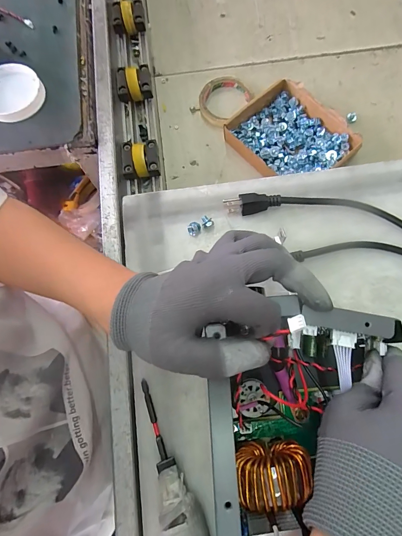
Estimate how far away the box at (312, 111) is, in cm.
51.1
